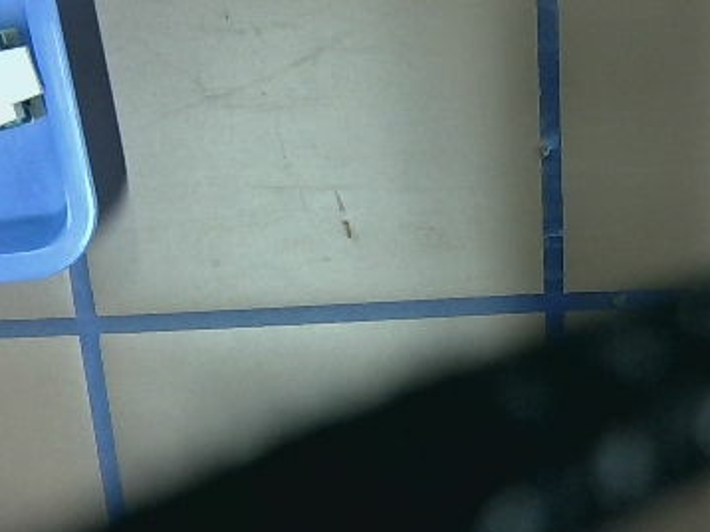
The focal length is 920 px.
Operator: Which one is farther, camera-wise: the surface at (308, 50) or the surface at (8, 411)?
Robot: My answer is the surface at (8, 411).
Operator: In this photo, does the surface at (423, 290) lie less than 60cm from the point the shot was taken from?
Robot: Yes.
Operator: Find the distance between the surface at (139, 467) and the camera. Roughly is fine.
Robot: Somewhere near 51cm.
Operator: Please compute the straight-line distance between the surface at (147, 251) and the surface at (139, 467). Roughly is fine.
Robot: It's about 12cm.
